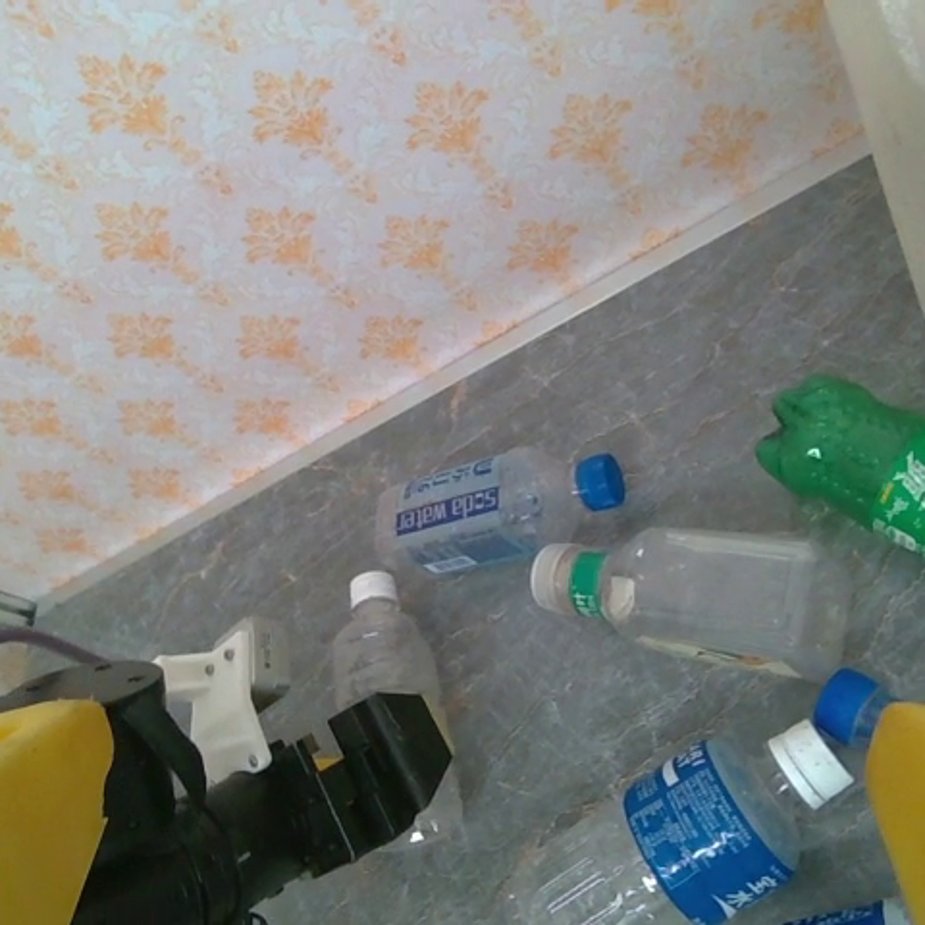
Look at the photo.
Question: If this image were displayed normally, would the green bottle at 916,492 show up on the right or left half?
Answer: right

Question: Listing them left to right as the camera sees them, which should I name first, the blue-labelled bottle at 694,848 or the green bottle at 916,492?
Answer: the blue-labelled bottle

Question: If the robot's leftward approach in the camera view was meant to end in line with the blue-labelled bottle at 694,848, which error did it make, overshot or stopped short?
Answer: overshot

